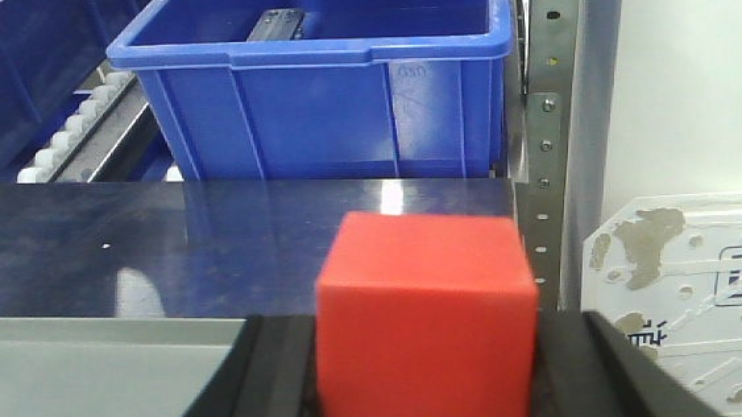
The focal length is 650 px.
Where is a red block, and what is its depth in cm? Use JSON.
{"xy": [426, 342], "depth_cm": 9.7}
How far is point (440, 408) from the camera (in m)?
0.100
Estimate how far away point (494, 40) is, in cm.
51.6
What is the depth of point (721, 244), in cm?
85.6
